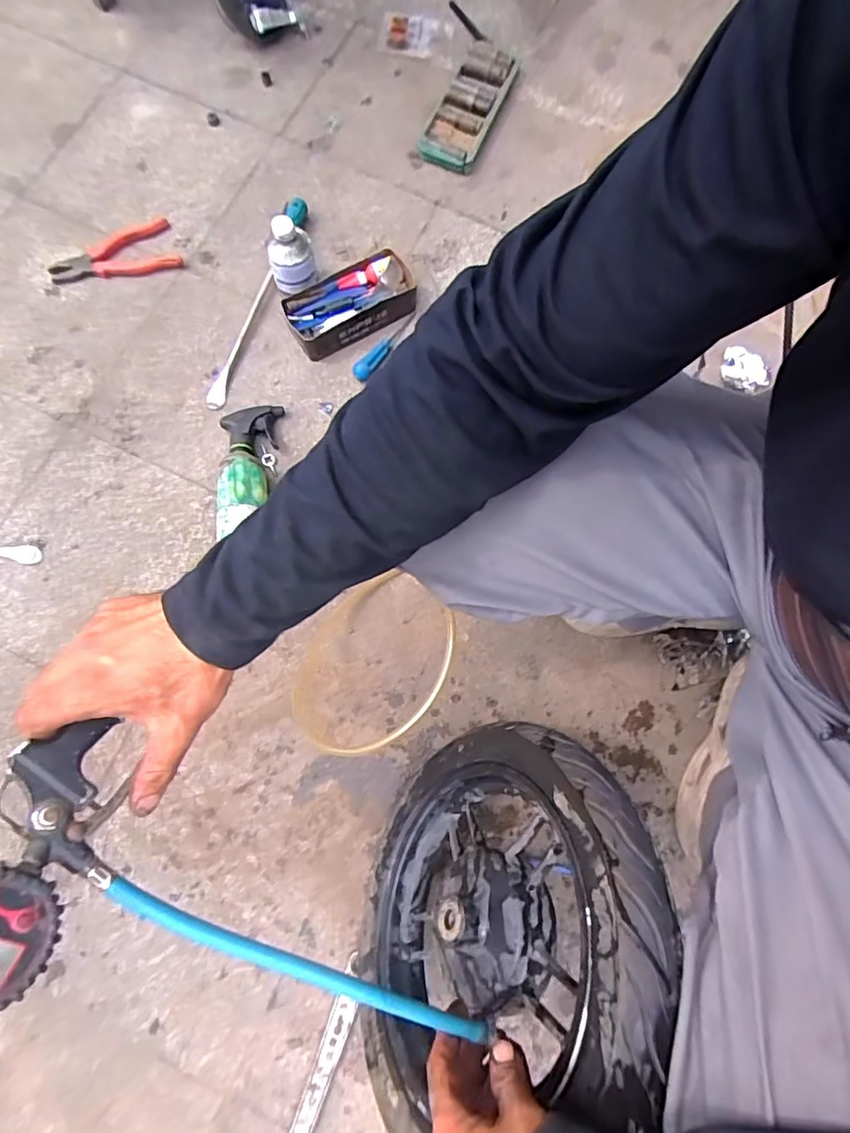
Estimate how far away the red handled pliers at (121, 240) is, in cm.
80.5
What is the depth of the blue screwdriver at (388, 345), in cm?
79.5
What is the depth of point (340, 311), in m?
0.77
